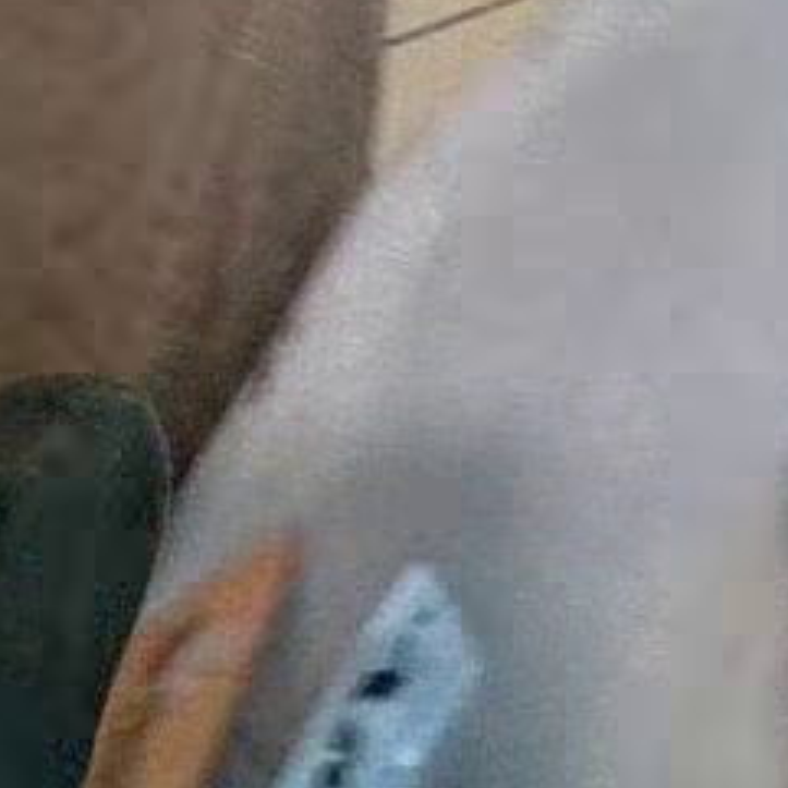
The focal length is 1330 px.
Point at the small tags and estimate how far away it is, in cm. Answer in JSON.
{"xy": [318, 727], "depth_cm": 11.0}
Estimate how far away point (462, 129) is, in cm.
15.6
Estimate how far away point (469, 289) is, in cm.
14.2
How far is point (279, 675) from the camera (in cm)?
11.4
